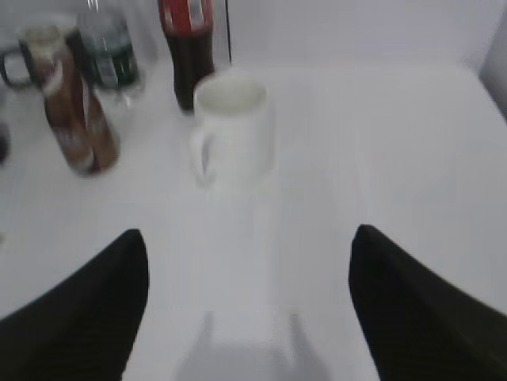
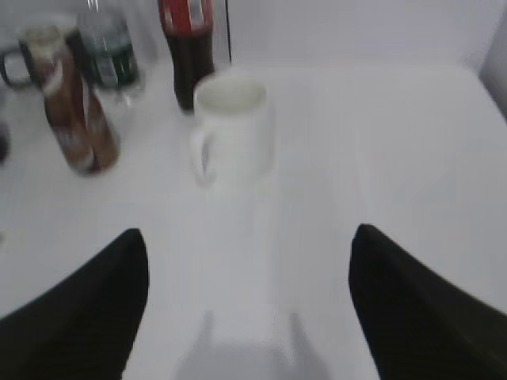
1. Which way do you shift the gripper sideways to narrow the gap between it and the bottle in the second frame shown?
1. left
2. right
1
